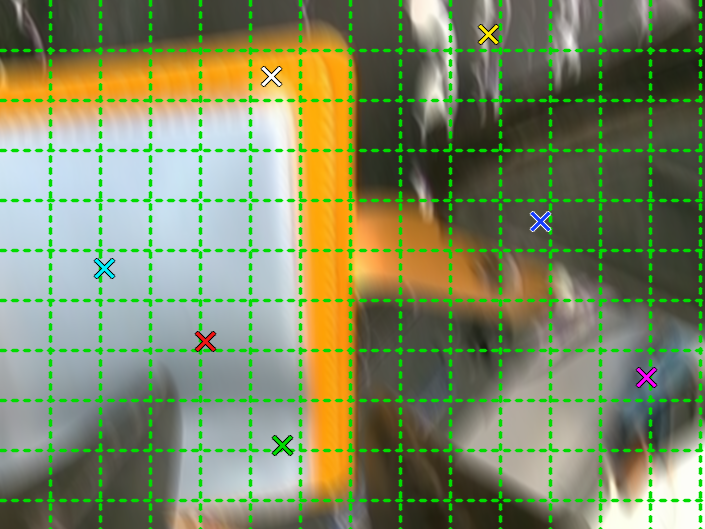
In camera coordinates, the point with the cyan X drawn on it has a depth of 12.5 cm.
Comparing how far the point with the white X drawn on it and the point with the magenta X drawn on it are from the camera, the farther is the point with the magenta X drawn on it.
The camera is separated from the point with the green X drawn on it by 15.2 cm.
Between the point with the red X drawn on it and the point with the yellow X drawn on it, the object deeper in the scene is the point with the yellow X drawn on it.
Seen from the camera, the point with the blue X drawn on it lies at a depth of 14.2 cm.
